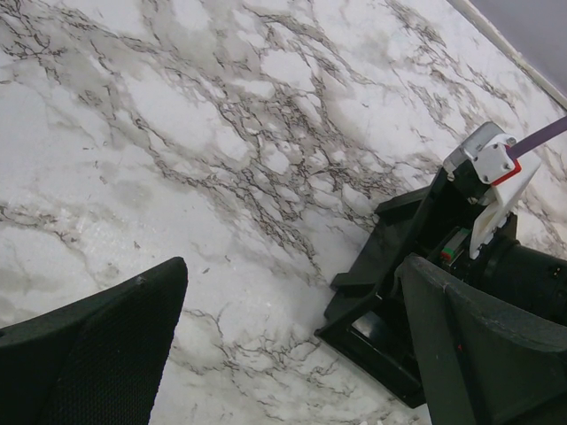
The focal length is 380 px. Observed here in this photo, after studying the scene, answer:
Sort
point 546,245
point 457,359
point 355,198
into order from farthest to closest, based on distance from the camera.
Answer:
point 546,245 > point 355,198 > point 457,359

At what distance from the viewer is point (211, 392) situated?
29.6 cm

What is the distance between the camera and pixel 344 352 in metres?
0.316

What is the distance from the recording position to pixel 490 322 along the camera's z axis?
7.9 cm

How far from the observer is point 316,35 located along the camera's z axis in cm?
40.3

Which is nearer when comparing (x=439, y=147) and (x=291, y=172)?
(x=291, y=172)

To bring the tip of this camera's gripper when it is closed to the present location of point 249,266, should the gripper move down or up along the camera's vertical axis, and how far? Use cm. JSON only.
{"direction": "down", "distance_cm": 2.5}

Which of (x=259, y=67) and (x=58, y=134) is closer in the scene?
(x=58, y=134)

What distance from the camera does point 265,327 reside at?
1.060ft

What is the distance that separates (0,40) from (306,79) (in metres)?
0.245

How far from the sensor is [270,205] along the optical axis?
0.346 meters

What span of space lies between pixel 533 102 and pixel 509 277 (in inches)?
17.18

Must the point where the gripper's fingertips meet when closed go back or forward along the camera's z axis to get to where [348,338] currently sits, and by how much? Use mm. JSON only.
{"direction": "forward", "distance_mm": 157}

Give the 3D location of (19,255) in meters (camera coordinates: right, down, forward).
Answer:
(-0.174, 0.029, 0.266)

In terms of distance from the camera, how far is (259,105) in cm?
36.0

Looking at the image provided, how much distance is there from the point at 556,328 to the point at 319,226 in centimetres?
28.8

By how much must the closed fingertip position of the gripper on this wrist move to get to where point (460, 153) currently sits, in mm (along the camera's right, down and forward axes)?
(105, -57, 81)

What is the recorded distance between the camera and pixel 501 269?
0.249 metres

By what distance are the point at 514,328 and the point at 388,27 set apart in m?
0.455

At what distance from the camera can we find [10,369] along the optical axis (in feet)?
0.211

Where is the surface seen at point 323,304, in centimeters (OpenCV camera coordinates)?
(3.7, 8.4, 34.8)

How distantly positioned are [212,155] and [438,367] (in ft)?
0.872

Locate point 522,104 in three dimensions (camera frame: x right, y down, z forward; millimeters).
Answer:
(352, -159, 538)

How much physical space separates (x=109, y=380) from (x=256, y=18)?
36.4cm

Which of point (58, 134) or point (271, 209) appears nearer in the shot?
point (58, 134)

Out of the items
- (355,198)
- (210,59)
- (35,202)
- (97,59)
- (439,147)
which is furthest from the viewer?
(439,147)

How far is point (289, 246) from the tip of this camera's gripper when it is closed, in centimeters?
19.6
